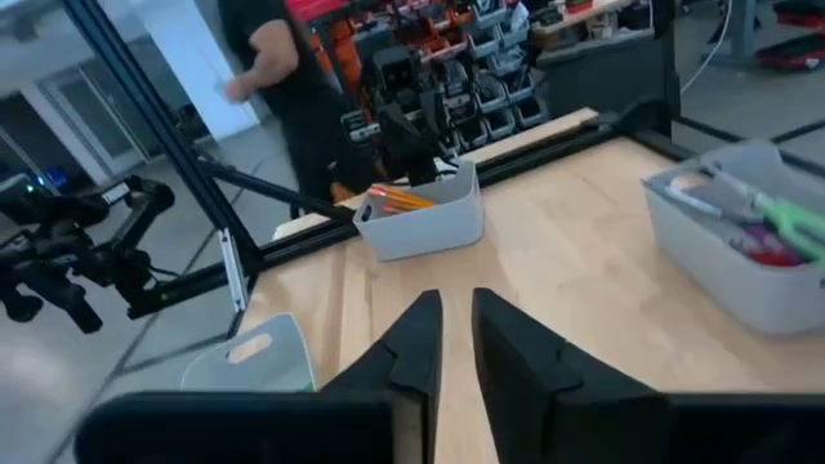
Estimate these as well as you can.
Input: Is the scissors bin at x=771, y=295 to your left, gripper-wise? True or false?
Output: false
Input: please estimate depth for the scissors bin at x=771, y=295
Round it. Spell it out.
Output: thirty-two centimetres
